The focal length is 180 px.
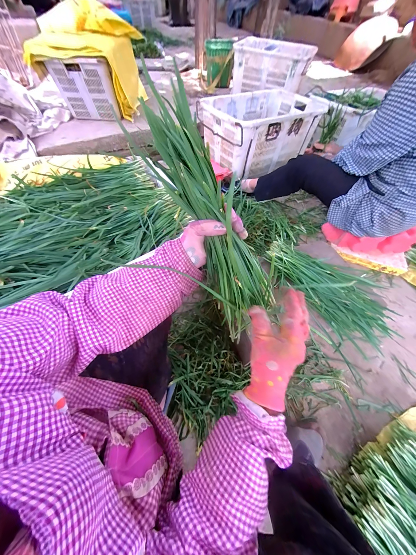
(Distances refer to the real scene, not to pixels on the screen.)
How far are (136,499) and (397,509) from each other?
23.66 inches

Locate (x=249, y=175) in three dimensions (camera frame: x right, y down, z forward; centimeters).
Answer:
(27.3, -67.1, 119.0)

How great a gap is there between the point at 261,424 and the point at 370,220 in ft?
2.769

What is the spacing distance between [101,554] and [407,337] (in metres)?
1.031

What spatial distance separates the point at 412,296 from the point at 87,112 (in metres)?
2.239

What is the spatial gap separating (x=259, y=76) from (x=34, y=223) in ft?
7.175

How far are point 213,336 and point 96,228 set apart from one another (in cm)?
50.2

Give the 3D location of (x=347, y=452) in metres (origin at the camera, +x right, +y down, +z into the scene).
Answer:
(0.400, 0.504, 0.521)

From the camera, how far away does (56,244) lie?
0.439 m

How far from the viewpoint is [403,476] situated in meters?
0.479

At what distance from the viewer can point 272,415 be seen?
0.227m

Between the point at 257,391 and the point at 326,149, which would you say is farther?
the point at 326,149

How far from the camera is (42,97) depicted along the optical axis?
4.814 ft

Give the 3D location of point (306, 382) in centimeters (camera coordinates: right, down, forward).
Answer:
(32.9, 35.0, 60.5)

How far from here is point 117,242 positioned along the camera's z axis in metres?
0.499

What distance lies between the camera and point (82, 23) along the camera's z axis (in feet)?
3.493

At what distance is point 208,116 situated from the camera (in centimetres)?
108.7

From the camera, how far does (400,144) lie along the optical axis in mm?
547

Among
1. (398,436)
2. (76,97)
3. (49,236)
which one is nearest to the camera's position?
(49,236)

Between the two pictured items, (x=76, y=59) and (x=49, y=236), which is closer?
(x=49, y=236)

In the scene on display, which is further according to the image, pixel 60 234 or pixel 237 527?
pixel 60 234

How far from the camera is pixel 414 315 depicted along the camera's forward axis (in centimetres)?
75.2

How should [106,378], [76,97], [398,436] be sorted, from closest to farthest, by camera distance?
1. [106,378]
2. [398,436]
3. [76,97]
